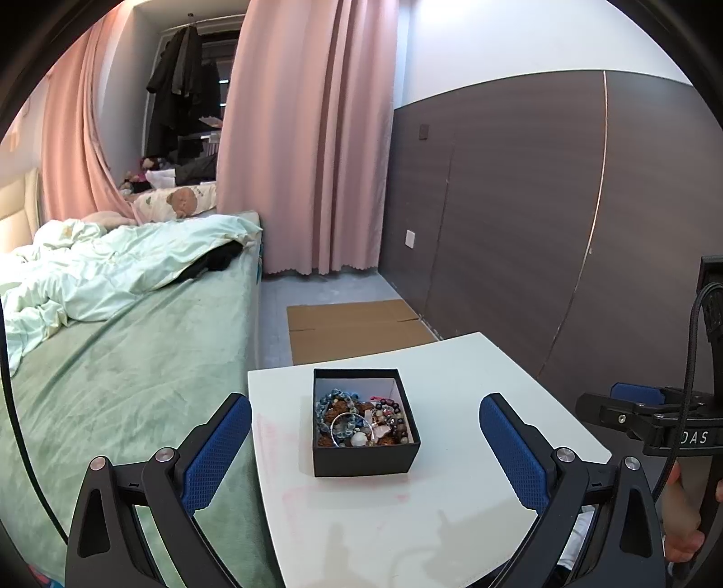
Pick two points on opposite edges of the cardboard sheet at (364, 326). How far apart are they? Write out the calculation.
True size ≈ 66.8 cm
Opposite edges: (289, 336), (419, 319)
Apparent size = √((419 − 289)² + (336 − 319)²) = 131 px
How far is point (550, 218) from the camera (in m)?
0.650
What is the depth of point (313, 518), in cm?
21.1
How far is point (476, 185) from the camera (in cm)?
93.7
